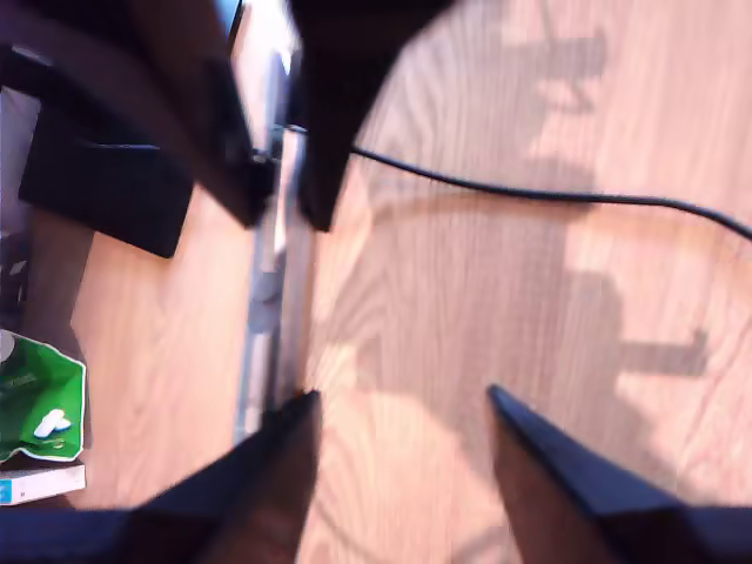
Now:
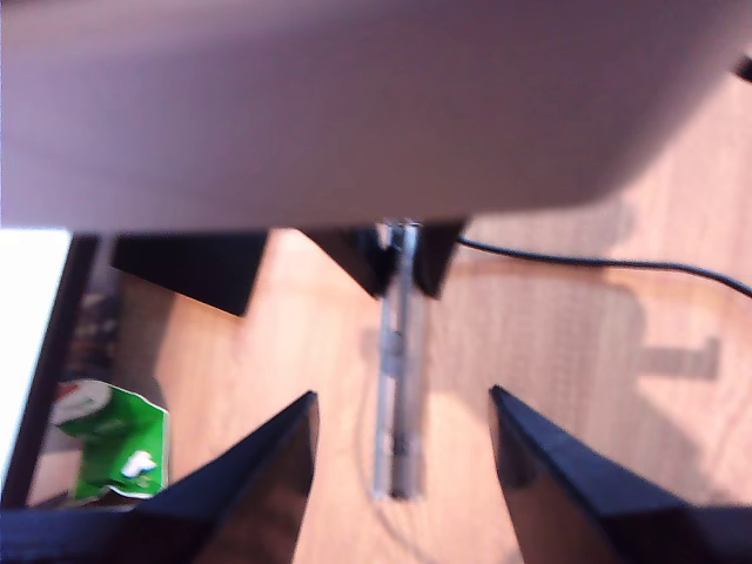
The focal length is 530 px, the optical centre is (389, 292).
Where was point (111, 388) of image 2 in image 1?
[16, 338]
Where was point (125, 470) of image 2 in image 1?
[37, 431]
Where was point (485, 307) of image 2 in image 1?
[445, 248]
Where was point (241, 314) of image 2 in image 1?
[169, 256]
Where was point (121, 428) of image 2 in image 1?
[33, 383]
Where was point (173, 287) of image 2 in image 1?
[89, 222]
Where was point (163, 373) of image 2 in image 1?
[81, 321]
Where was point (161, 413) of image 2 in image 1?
[78, 367]
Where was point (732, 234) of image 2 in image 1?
[728, 165]
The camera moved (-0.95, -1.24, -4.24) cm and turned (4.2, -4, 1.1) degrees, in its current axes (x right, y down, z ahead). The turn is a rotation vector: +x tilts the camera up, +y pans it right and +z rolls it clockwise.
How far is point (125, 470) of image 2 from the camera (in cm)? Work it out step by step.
Same point in image 1: (37, 431)
Lens distortion: small
With the camera's turn undone = (37, 431) rotated by (-4.2, 4, -1.1) degrees = (84, 473)
Disparity in x = 84 - 125 = -41 px
Pixels from centre = 84 - 389 = -305 px
Depth = (focal length * move right - pixels from centre * move ahead) / disparity = (530 * (-0.95) - (-305) * (-4.24)) / (-41) = (-503.5 - 1293.2) / (-41) = -1796.7 / (-41) = 43.8 cm
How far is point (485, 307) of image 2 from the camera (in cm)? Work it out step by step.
Same point in image 1: (445, 248)
Lens distortion: small
With the camera's turn undone = (445, 248) rotated by (-4.2, 4, -1.1) degrees = (482, 285)
Disparity in y = 285 - 307 = -22 px
Pixels from centre = 285 - 292 = -7 px
Depth = (focal length * move down - pixels from centre * move ahead) / disparity = (530 * (-1.24) - (-7) * (-4.24)) / (-22) = (-657.2 - 29.68) / (-22) = -686.88 / (-22) = 31.2 cm
